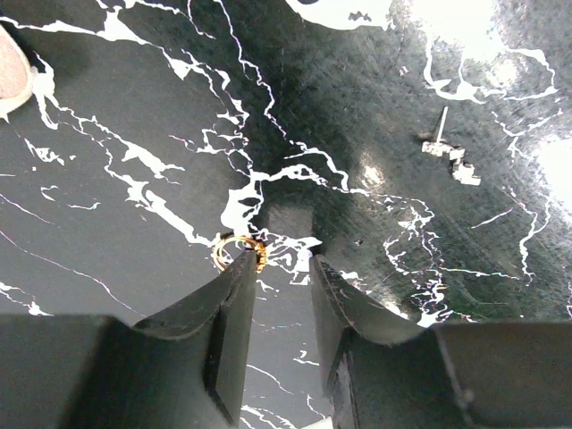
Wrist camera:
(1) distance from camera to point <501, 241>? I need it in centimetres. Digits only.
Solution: 14
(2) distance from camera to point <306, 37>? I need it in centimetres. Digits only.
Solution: 10
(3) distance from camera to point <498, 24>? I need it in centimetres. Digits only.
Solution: 10
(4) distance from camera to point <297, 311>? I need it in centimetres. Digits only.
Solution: 17
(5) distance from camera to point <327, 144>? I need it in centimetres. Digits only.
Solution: 12
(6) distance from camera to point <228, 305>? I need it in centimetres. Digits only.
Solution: 9
